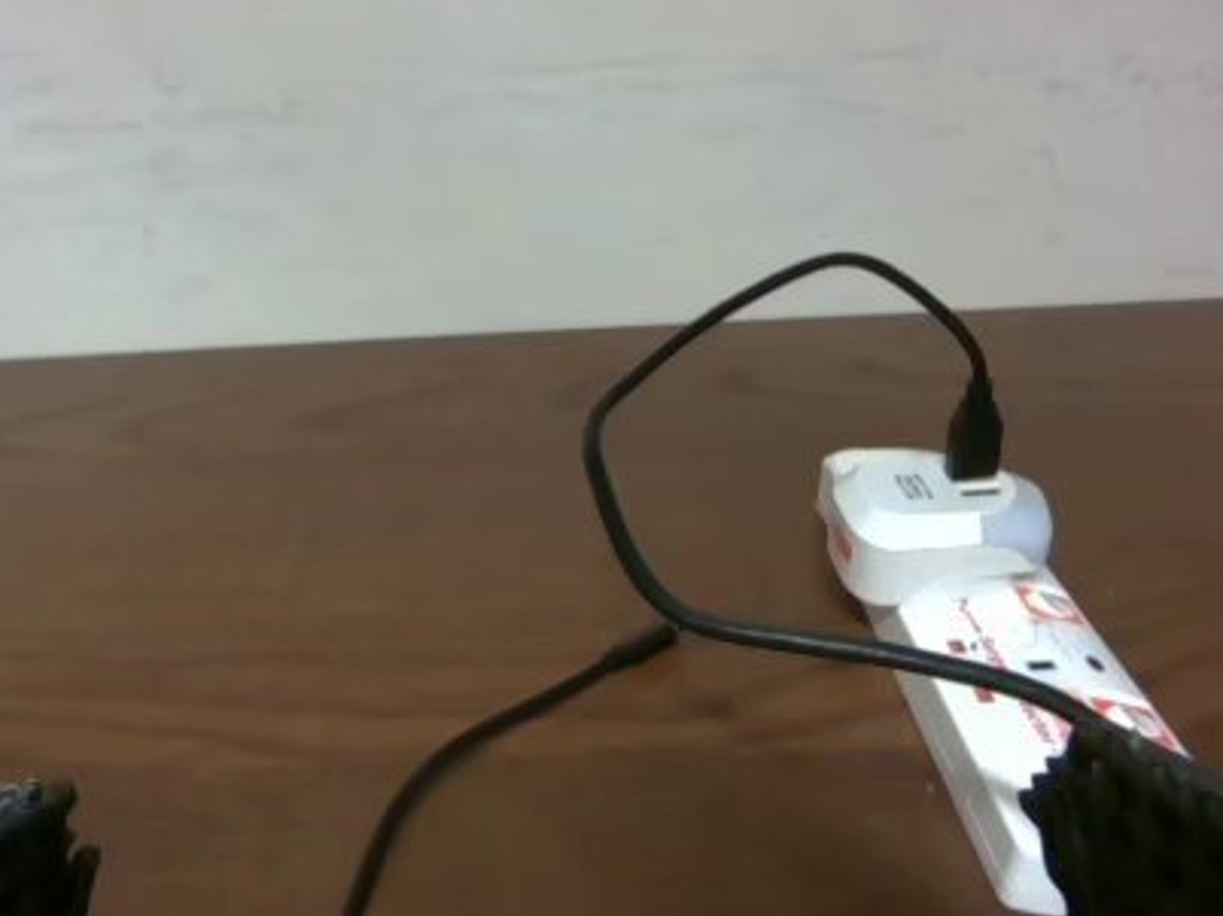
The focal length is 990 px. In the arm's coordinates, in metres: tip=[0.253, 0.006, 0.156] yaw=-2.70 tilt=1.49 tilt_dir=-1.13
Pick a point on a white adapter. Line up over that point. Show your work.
White adapter: at (941, 543)
Going straight down, the gripper lands: below the picture
Gap right in the picture ~ 0.133 m
Gap up in the picture ~ 0.211 m
Picture right, in the arm's axes = (cos(yaw), sin(yaw)) = (cos(-2.70), sin(-2.70)) = (-0.904, -0.427)
Picture up, in the arm's axes = (-sin(yaw), cos(yaw)) = (0.427, -0.904)
Move = gap right * picture right + gap up * picture up = 0.133 * (-0.904, -0.427) + 0.211 * (0.427, -0.904) = (-0.030, -0.248) m
Goal = tip + move = (0.253, 0.006) + (-0.030, -0.248) = (0.223, -0.242) m
Distance to move = sqrt((-0.030)**2 + (-0.248)**2) = 0.250 m
Lined up already (within 0.02 m)? 0.250 >= 0.02, so no
